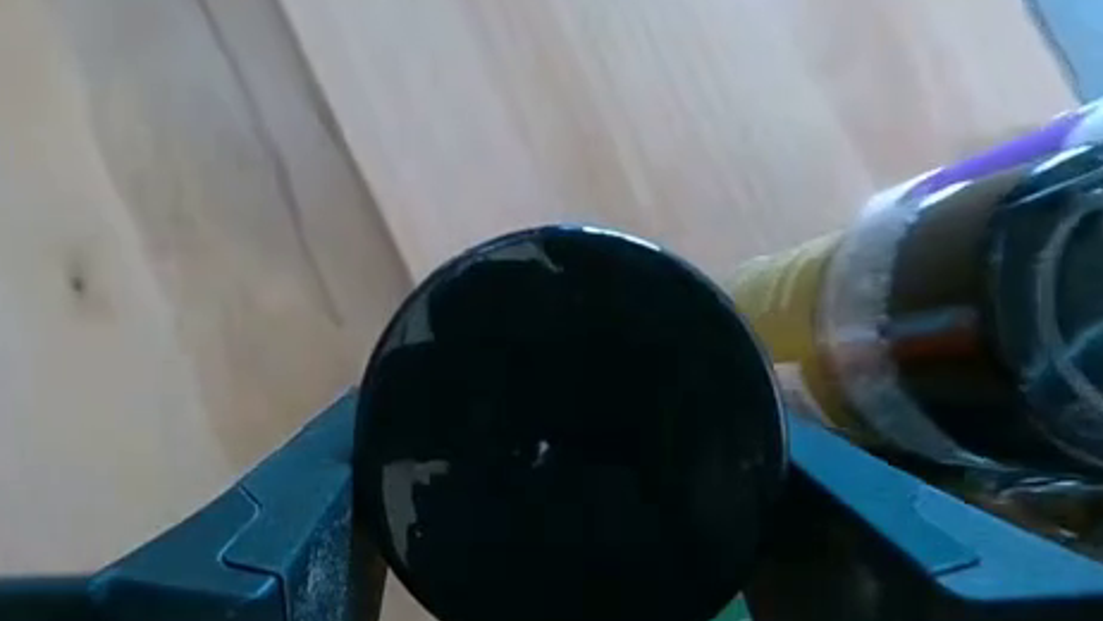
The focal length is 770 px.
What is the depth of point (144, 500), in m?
0.221
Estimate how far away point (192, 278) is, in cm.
23.0
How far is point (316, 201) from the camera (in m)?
0.238
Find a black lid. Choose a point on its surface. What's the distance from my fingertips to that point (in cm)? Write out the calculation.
Where the fingertips would meet: pixel (556, 421), depth: about 10.9 cm
Black lid: pixel (571, 428), depth: about 7.8 cm
Forward = object depth - fingertip depth = 7.8 - 10.9 = -3.1 cm
Right of the fingertips: about -0.2 cm
Down from the fingertips: about -0.5 cm
Straight-line distance = sqrt(forward^2 + right^2 + down^2) = sqrt((-3.1)^2 + (-0.2)^2 + (-0.5)^2) = 3.1 cm
